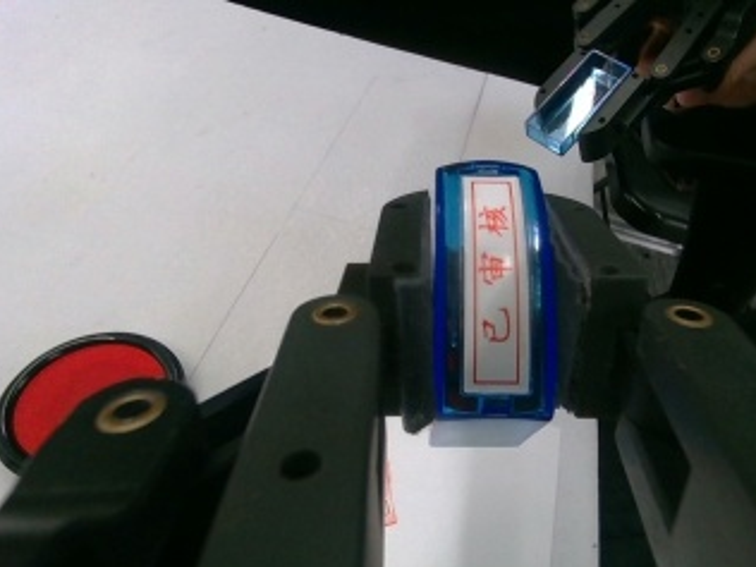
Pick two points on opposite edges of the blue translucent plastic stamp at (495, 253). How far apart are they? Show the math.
Real span ≈ 5.0 cm
Edges: (495, 163), (495, 417)
Span in the image = 417 - 163 = 254 px
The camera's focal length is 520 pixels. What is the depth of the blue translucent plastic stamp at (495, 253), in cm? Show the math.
Depth = focal length · real span / span in the image = 520 · 5.0 / 254 = 10.2 cm
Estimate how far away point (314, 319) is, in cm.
7.8
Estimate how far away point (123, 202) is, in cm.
30.3
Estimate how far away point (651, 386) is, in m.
0.077
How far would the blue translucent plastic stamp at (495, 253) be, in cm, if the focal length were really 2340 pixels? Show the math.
Depth = focal length · real span / span in the image = 2340 · 5.0 / 254 = 46.1 cm
